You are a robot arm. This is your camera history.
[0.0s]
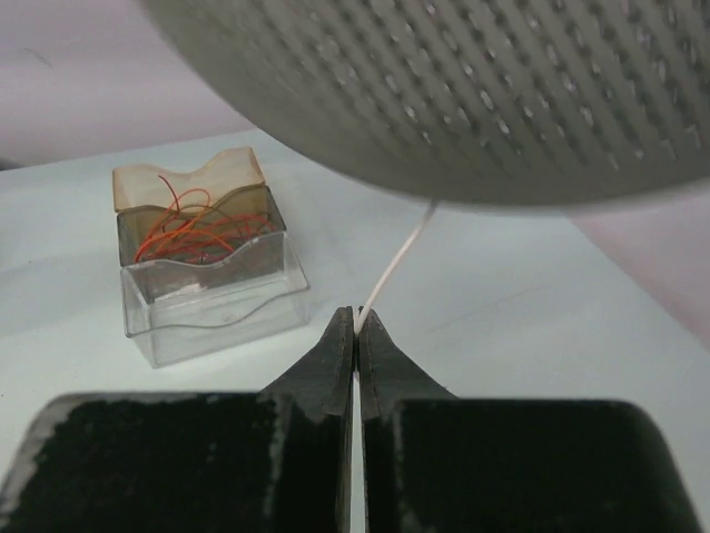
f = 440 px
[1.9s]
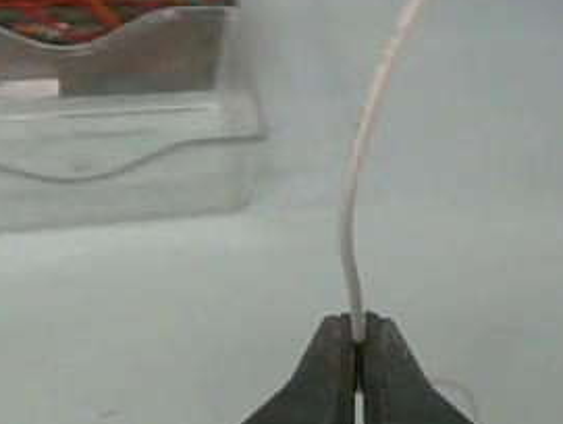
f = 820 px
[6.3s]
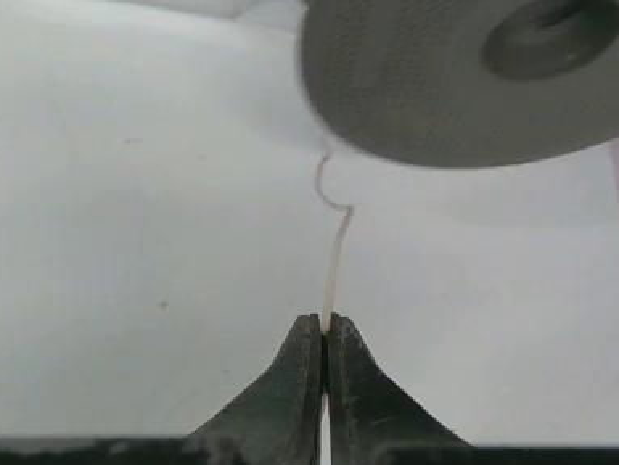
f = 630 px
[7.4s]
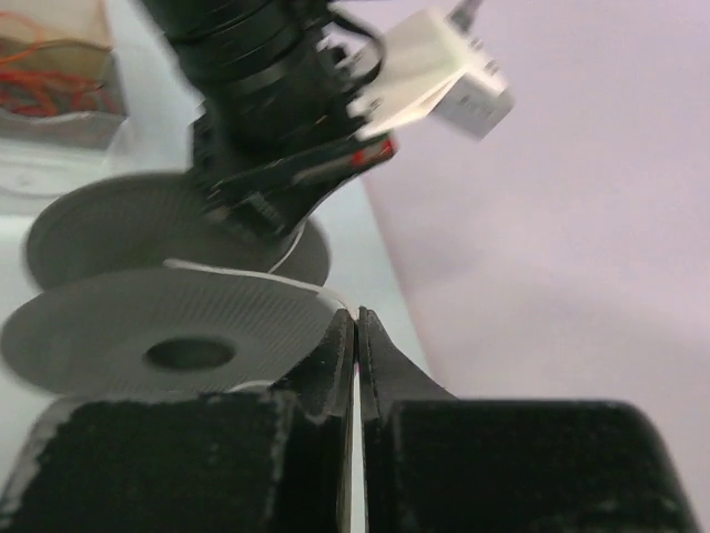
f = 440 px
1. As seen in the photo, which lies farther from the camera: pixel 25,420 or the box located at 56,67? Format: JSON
{"value": "box located at 56,67"}
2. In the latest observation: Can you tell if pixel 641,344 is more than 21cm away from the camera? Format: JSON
{"value": true}
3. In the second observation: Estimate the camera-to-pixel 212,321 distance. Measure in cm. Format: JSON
{"value_cm": 37.9}
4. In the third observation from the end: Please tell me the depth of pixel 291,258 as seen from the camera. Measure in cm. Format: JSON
{"value_cm": 40.4}
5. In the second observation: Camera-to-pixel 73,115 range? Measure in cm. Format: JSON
{"value_cm": 43.3}
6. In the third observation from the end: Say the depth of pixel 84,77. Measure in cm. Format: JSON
{"value_cm": 42.7}
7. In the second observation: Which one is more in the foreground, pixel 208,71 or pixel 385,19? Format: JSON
{"value": "pixel 208,71"}
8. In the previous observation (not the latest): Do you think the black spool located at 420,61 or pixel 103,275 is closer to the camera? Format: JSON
{"value": "black spool located at 420,61"}
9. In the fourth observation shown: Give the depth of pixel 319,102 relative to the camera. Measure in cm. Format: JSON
{"value_cm": 19.3}
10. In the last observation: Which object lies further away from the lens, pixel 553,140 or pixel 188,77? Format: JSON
{"value": "pixel 553,140"}
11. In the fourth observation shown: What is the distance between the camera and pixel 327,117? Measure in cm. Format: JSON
{"value_cm": 19.6}
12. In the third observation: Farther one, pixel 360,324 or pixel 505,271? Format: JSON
{"value": "pixel 505,271"}
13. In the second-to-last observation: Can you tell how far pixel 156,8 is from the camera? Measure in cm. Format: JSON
{"value_cm": 43.0}
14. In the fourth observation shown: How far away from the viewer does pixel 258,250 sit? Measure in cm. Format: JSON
{"value_cm": 27.6}
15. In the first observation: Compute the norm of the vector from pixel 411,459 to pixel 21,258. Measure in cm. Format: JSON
{"value_cm": 59.6}
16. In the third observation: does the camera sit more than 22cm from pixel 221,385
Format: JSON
{"value": true}
